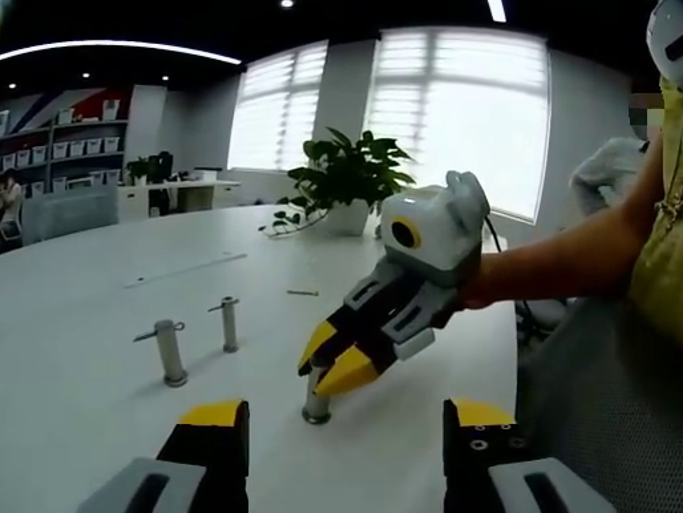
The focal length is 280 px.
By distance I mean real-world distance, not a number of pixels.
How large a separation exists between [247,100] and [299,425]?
4413 mm

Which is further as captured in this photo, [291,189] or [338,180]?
[291,189]

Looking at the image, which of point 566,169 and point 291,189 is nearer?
point 566,169

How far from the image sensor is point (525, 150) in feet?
5.981

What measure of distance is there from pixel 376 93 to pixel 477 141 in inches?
43.70

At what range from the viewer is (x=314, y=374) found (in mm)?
199

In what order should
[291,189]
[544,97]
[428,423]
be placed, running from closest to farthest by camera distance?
[428,423] < [544,97] < [291,189]

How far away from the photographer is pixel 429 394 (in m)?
0.258

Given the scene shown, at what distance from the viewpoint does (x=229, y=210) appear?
1.168 metres

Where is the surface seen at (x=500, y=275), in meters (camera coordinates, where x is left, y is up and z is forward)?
(-0.152, -0.016, 0.238)

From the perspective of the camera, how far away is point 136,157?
148.30 inches

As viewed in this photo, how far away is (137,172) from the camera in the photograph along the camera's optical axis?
96.43 inches

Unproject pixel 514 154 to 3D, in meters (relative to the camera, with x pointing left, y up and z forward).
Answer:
(-1.409, 0.864, 1.880)

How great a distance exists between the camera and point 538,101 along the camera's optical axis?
5.438ft

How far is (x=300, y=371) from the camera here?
0.208 metres

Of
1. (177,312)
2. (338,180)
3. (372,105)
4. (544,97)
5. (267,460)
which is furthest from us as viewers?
(372,105)

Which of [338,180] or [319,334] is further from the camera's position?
[338,180]

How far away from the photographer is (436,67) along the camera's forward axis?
208.4 centimetres

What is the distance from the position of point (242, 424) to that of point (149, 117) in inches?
223.16

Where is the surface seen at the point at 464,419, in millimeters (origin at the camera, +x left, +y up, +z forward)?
(-45, -59, 83)

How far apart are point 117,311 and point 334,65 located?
10.648 feet

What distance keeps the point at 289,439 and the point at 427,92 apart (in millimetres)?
2740

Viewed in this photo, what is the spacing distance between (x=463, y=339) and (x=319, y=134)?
9.638ft
